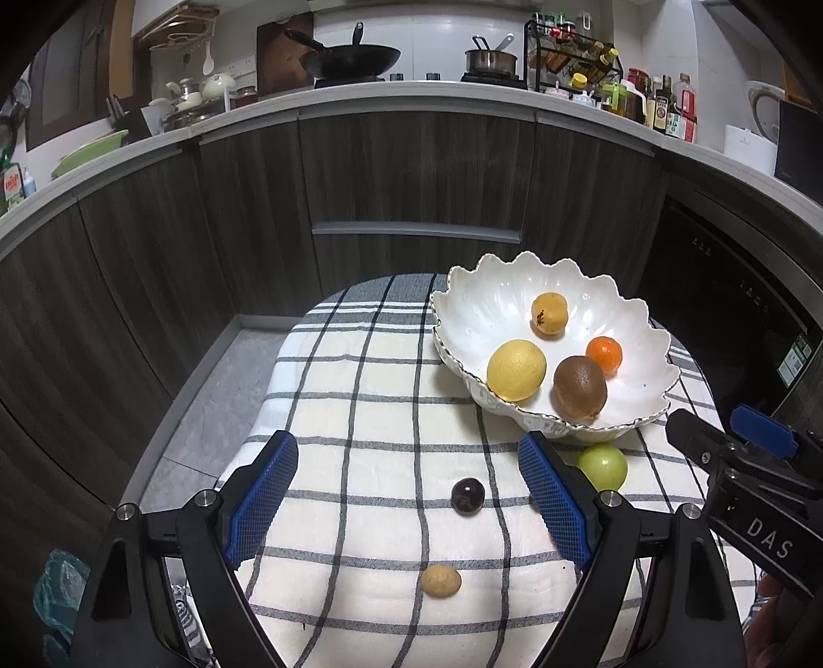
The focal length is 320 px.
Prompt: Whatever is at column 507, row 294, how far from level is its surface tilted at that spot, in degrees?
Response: 45°

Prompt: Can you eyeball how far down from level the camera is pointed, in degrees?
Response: 39°

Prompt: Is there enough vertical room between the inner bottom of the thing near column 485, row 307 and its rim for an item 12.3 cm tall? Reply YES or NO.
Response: NO

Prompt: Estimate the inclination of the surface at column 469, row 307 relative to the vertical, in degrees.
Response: 39°

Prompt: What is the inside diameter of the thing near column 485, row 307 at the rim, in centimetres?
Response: 27.1 cm

